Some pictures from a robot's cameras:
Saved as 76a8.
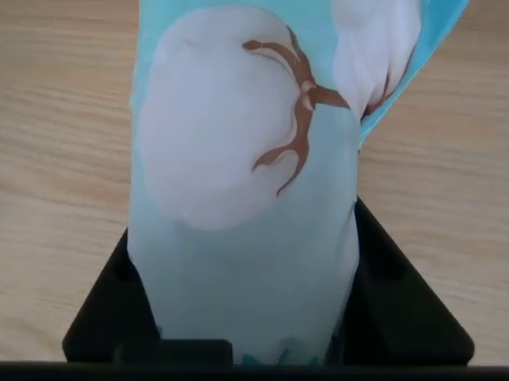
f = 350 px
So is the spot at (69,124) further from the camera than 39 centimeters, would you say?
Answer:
no
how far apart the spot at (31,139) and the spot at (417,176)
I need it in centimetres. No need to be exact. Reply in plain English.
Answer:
The straight-line distance between the spot at (31,139) and the spot at (417,176) is 25 centimeters.
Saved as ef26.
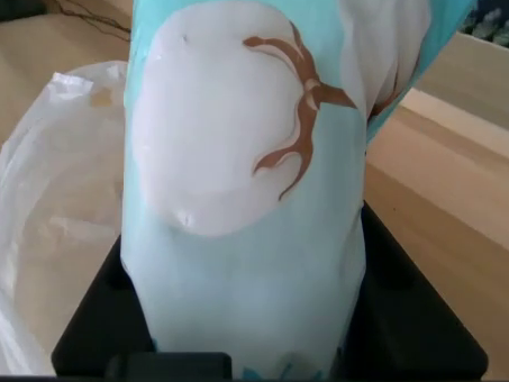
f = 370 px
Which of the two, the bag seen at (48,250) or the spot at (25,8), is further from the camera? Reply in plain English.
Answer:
Of the bag seen at (48,250) and the spot at (25,8), the more distant from the viewpoint is the spot at (25,8).
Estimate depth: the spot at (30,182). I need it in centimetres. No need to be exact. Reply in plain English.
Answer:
The spot at (30,182) is at a depth of 24 centimeters.
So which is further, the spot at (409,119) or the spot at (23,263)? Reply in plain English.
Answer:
Of the spot at (409,119) and the spot at (23,263), the more remote from the camera is the spot at (409,119).
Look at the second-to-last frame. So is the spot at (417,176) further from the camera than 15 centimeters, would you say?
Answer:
yes
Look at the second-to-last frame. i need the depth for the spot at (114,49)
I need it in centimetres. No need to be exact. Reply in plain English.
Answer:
The spot at (114,49) is at a depth of 24 centimeters.
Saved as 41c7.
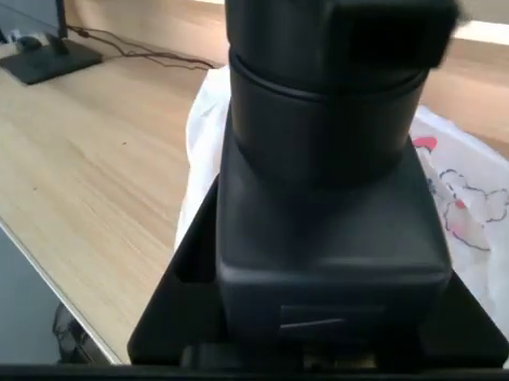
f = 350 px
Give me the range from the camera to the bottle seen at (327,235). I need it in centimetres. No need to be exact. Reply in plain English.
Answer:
The bottle seen at (327,235) has a depth from the camera of 6 centimeters.
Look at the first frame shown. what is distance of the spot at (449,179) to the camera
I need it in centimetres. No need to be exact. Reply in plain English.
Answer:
The distance between the lens and the spot at (449,179) is 22 centimeters.
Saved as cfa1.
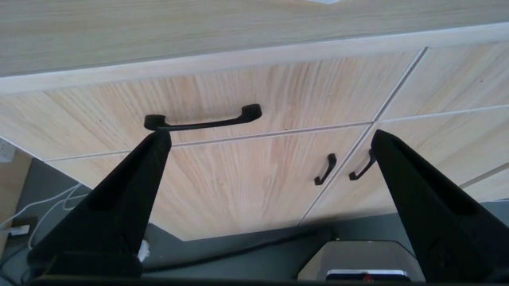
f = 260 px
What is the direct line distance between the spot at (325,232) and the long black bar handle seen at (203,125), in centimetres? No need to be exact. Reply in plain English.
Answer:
Between the spot at (325,232) and the long black bar handle seen at (203,125), the distance is 87 centimeters.
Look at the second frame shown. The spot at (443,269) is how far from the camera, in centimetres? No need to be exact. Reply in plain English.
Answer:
The spot at (443,269) has a depth from the camera of 41 centimeters.
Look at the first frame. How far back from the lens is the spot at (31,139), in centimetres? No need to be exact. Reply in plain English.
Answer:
The spot at (31,139) lies at roughly 22 centimeters from the camera.
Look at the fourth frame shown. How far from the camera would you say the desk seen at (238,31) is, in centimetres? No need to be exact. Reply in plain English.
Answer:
Relative to the camera, the desk seen at (238,31) sits at a depth of 23 centimeters.
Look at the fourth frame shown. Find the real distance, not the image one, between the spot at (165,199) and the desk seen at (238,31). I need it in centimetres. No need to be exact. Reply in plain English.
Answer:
The direct distance between the spot at (165,199) and the desk seen at (238,31) works out to 41 centimeters.
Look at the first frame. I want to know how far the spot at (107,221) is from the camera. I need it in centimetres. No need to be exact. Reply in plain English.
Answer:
The range from the camera to the spot at (107,221) is 20 centimeters.
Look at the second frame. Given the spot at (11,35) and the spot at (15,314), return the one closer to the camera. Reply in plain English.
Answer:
Checking the spot at (11,35) against the spot at (15,314), the one with less depth is the spot at (15,314).
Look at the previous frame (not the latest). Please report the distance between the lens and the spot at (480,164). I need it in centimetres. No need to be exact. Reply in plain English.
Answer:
Measured from the camera, the spot at (480,164) is 32 centimeters away.
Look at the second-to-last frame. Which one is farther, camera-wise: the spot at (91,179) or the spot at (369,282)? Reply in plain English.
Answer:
Between the spot at (369,282) and the spot at (91,179), the one that lies farther from the camera is the spot at (91,179).
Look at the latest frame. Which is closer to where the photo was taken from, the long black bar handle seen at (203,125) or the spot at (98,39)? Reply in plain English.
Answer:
Of the long black bar handle seen at (203,125) and the spot at (98,39), nearest the camera position is the spot at (98,39).
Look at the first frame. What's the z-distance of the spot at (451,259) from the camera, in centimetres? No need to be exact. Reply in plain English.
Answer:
From where the picture was taken, the spot at (451,259) is about 20 centimeters away.
